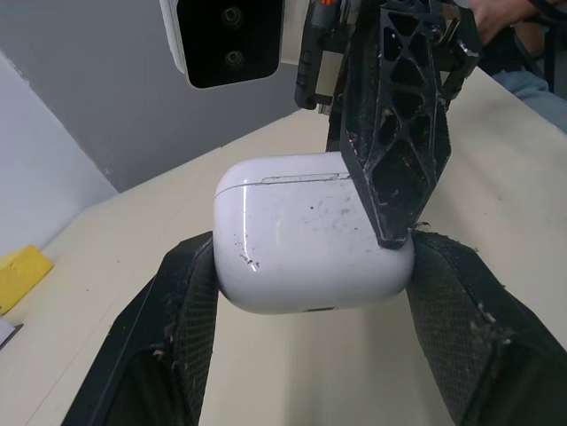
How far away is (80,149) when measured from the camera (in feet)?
2.706

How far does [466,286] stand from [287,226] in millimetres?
40

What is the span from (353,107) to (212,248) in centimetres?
5.3

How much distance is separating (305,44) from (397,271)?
0.094m

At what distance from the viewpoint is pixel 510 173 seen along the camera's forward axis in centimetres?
22.0

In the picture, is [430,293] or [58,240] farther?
[58,240]

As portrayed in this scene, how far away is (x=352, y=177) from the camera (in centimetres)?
8.9

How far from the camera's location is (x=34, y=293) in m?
0.501

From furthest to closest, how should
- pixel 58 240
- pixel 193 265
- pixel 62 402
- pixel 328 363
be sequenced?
pixel 58 240 → pixel 62 402 → pixel 328 363 → pixel 193 265

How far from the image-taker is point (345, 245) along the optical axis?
0.265 feet

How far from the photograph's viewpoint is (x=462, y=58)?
0.117m

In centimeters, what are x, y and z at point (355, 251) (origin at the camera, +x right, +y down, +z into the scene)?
(1.6, 0.8, 8.0)

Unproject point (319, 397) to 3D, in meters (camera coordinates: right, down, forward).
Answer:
(0.016, 0.083, 0.159)

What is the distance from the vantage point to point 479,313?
0.062m

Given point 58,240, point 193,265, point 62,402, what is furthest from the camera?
point 58,240

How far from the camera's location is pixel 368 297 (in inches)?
3.22

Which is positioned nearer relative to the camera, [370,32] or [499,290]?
[499,290]

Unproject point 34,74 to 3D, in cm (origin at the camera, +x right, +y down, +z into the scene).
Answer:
(-55.4, -31.0, 76.6)

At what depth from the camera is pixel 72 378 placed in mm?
276

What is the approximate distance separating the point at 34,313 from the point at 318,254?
49.6cm

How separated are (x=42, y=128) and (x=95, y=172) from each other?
0.140 metres

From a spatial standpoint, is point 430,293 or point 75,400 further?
point 430,293
